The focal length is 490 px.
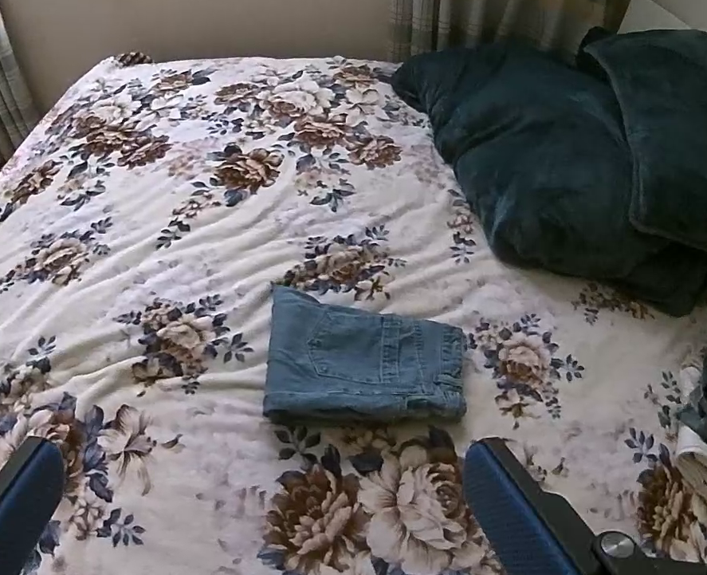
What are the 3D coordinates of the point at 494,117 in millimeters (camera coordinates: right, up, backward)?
(327, 374, -1025)

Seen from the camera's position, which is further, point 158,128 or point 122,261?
point 158,128

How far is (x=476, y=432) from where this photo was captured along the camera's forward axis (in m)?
0.717

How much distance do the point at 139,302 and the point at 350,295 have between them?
37.6cm

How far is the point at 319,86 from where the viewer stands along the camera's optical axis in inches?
53.52

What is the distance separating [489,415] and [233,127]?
92.9 cm

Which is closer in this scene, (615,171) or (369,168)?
(615,171)

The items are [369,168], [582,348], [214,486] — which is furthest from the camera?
[369,168]

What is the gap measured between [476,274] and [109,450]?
28.22 inches

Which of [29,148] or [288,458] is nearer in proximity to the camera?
[288,458]

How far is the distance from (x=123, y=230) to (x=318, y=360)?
0.510 m

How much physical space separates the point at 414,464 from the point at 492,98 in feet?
2.716

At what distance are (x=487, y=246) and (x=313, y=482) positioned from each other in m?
0.593

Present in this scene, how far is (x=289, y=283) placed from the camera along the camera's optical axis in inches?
34.35

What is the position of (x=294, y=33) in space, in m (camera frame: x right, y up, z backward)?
(-0.185, 0.950, -1.650)

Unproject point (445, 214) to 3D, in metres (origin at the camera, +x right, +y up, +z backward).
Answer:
(0.199, 0.153, -1.034)

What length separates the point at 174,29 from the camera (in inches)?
63.34

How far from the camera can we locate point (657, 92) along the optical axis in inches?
35.36

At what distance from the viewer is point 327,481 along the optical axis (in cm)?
64.6

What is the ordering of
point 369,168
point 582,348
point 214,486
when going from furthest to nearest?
point 369,168 > point 582,348 > point 214,486

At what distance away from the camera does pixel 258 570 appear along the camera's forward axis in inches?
21.54

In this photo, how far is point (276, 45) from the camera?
1684 millimetres

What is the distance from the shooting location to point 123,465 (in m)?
0.613
